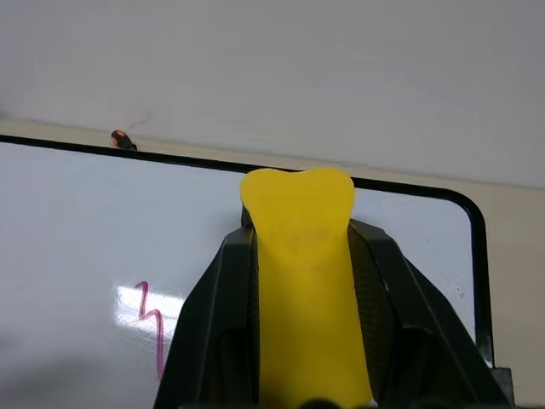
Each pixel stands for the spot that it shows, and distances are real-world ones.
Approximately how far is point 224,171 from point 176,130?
0.173 ft

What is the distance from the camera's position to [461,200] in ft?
0.426

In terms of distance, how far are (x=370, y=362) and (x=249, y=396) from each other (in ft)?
0.099

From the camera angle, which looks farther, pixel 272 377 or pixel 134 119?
pixel 134 119

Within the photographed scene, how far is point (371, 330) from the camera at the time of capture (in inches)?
2.95

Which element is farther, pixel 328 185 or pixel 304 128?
pixel 304 128

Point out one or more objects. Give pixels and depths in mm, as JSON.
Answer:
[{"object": "yellow eraser", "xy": [302, 273], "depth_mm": 93}]

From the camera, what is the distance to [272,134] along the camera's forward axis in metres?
0.192

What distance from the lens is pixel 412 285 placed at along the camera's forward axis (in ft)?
0.223

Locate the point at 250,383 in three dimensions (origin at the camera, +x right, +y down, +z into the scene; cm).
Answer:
(-0.3, 3.5, 6.5)

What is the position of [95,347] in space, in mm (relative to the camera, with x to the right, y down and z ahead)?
(-65, 54, 125)

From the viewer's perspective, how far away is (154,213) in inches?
5.81

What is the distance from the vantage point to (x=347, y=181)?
0.108 metres

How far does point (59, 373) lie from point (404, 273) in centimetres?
12.6

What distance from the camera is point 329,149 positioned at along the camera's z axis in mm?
192

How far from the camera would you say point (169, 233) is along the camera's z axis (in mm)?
143

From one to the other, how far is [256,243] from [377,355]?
0.136 ft

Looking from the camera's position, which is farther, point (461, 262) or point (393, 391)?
point (461, 262)
